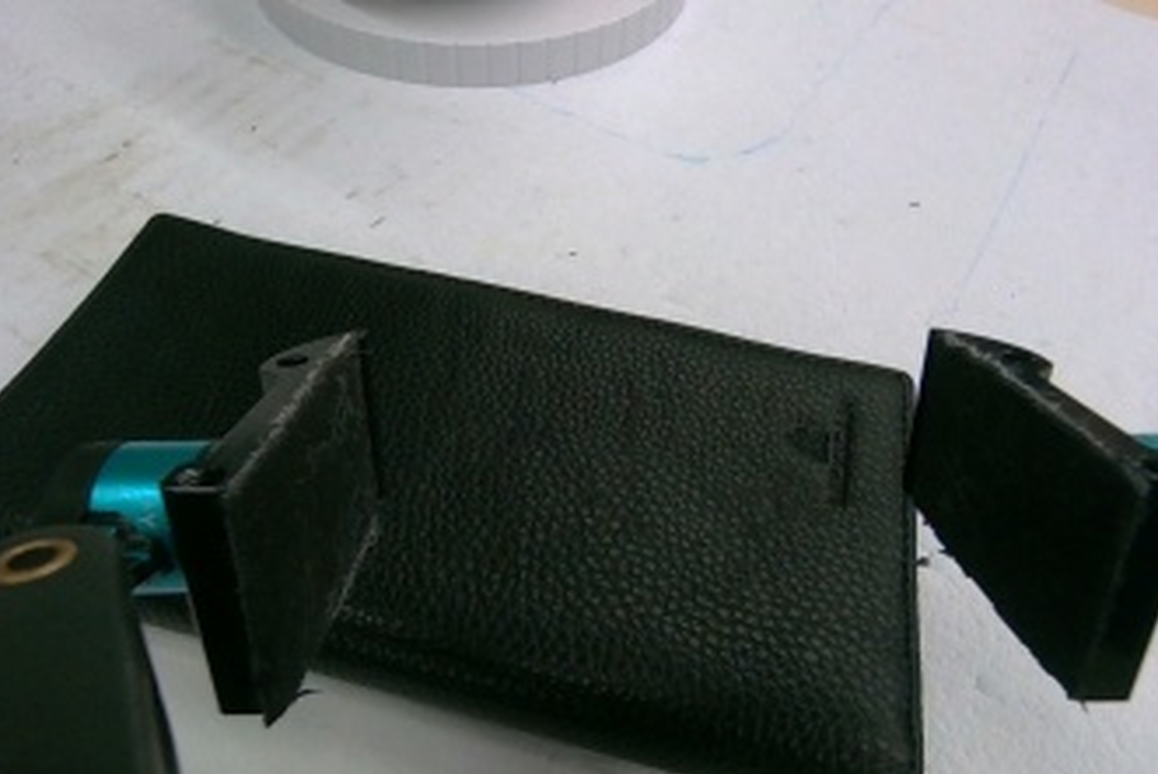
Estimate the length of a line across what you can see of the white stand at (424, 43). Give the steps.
Real size ≈ 12.1 cm
Edge pixels: (299, 43), (648, 43)
Apparent size = 648 − 299 = 349 px
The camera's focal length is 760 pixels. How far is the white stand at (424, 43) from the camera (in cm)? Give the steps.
Distance = focal length × real size ÷ apparent size = 760 × 12.1 ÷ 349 = 26.3 cm
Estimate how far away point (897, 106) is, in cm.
25.7
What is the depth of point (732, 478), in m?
0.15
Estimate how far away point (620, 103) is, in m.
0.25
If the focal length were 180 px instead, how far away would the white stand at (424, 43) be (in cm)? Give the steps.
Distance = focal length × real size ÷ apparent size = 180 × 12.1 ÷ 349 = 6.2 cm
